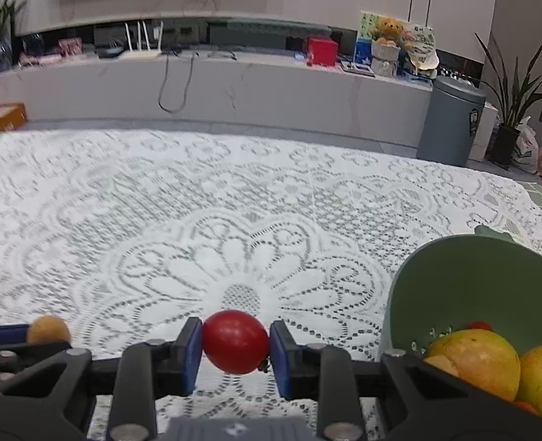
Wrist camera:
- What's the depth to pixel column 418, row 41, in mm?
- about 1595 mm
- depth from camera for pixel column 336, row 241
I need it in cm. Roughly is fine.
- about 34 cm
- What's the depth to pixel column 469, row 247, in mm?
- about 226 mm
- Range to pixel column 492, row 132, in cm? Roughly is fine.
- about 170 cm
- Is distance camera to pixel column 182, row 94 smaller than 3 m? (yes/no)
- yes
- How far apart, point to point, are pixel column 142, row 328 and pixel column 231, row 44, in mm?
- about 1827 mm
